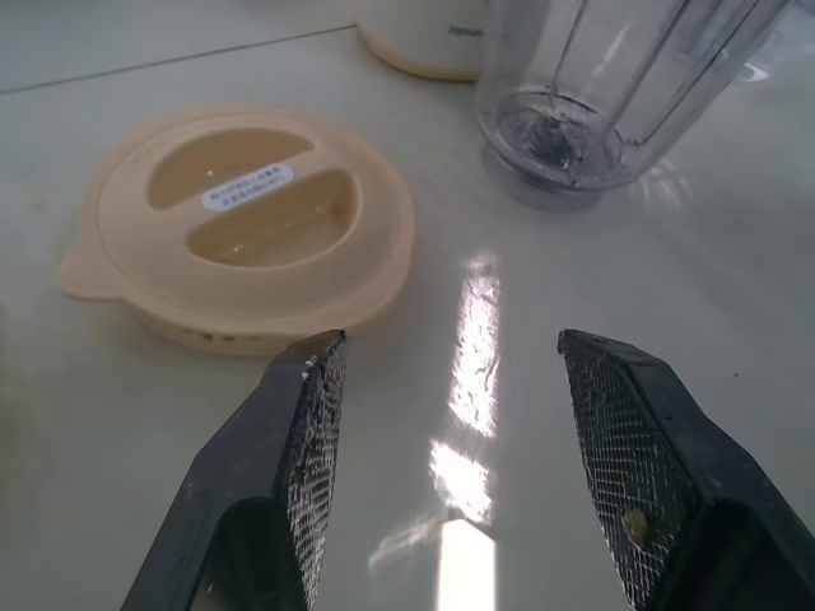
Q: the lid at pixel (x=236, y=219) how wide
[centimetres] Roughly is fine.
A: Around 13 centimetres across.
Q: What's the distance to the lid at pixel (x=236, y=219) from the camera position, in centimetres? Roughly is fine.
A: Looks like 20 centimetres.
